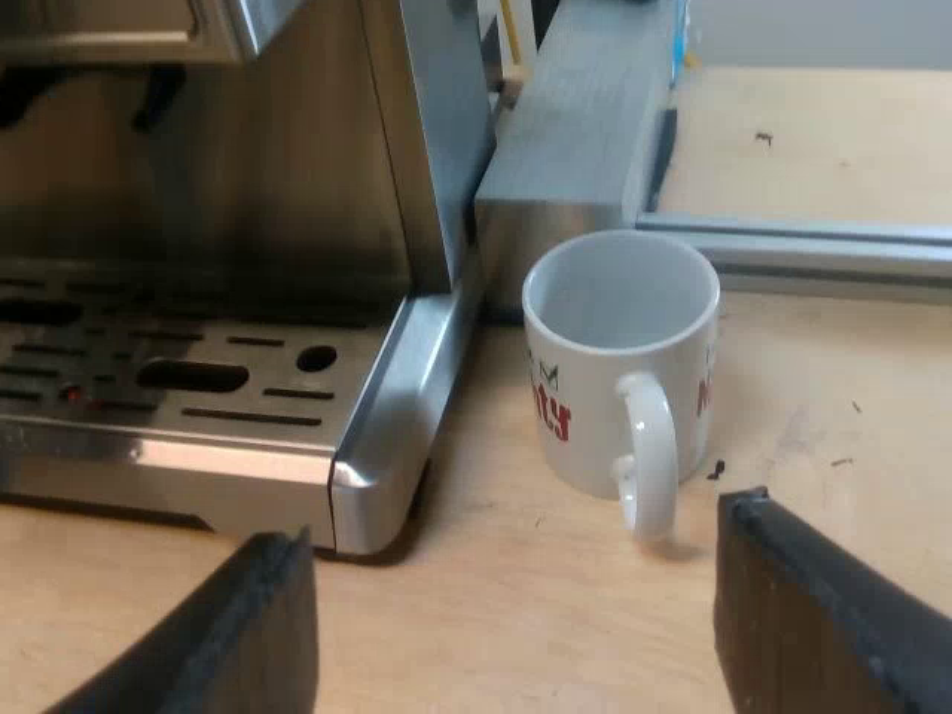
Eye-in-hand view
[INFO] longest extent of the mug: 118 millimeters
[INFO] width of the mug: 76 millimeters
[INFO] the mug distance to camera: 348 millimeters
